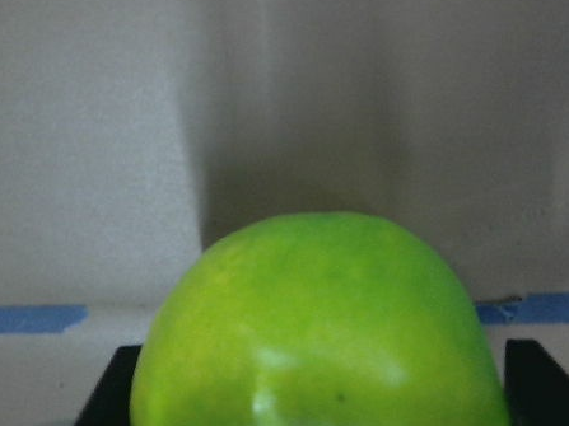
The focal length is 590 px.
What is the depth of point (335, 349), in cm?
12.7
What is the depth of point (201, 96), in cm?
14.9
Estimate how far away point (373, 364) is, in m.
0.127
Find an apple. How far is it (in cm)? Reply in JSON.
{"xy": [318, 331], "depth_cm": 12.8}
